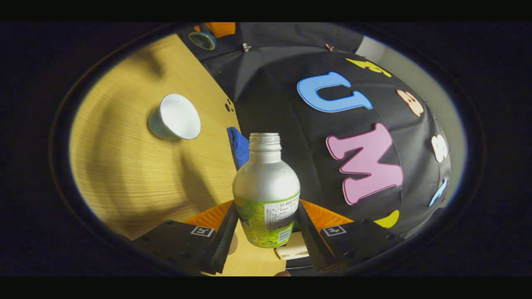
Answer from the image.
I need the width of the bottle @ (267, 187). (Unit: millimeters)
56 mm
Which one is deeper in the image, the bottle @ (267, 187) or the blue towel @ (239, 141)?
The blue towel
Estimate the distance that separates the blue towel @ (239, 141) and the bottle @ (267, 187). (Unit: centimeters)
39.4 cm
